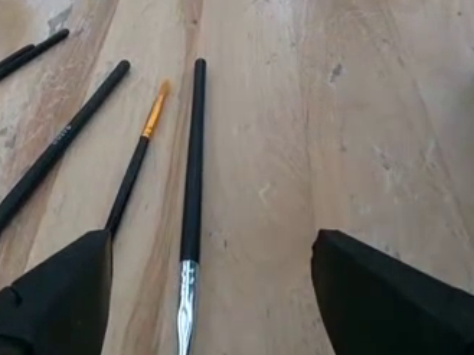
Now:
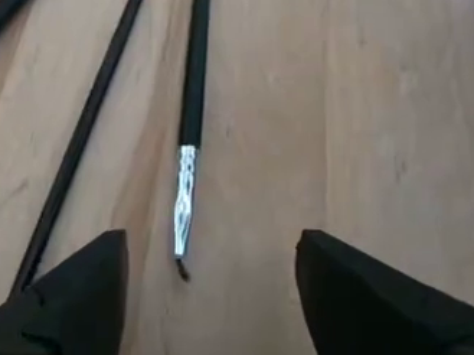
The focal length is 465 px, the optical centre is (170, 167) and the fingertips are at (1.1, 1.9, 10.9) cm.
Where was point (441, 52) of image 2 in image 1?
[422, 147]
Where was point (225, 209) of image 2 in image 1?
[226, 315]
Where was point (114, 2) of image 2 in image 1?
[125, 150]
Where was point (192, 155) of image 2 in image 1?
[192, 267]
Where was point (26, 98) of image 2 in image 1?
[55, 239]
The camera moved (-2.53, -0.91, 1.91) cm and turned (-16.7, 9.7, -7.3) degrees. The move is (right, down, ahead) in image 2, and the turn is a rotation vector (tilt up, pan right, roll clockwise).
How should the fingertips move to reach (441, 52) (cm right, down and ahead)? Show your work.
In image 1: (422, 147)
Lens distortion: small
With the camera's turn undone = (422, 147) rotated by (16.7, -9.7, 7.3) degrees = (345, 40)
Shift in x = 345 - 441 = -96 px
Pixels from centre = 345 - 170 = 175 px
Depth = (focal length * move right - pixels from centre * move ahead) / shift = (465 * (-2.53) - 175 * 1.91) / (-96) = (-1176.45 - 334.25) / (-96) = -1510.7 / (-96) = 15.7 cm
Right of the camera ~ 9.3 cm
Down from the camera ~ -3.9 cm
From the fingertips = (right, down, depth) - fingertips = (9.3, -3.9, 15.7) - (1.1, 1.9, 10.9) = (8.2, -5.8, 4.8) cm
Would the fingertips close on that exact spot? no
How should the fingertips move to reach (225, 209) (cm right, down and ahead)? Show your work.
In image 1: (226, 315)
Lens distortion: small
With the camera's turn undone = (226, 315) rotated by (16.7, -9.7, 7.3) degrees = (136, 175)
Shift in x = 136 - 225 = -89 px
Pixels from centre = 136 - 170 = -34 px
Depth = (focal length * move right - pixels from centre * move ahead) / shift = (465 * (-2.53) - (-34) * 1.91) / (-89) = (-1176.45 - (-64.94)) / (-89) = -1111.51 / (-89) = 12.5 cm
Right of the camera = (x - centre x) * depth / focal length = (225 - 170) * 12.5 / 465 = 1.5 cm
Down from the camera = (y - centre y) * depth / focal length = (209 - 167) * 12.5 / 465 = 1.1 cm
From the fingertips = (right, down, depth) - fingertips = (1.5, 1.1, 12.5) - (1.1, 1.9, 10.9) = (0.4, -0.8, 1.6) cm
Would the fingertips close on that exact spot? no
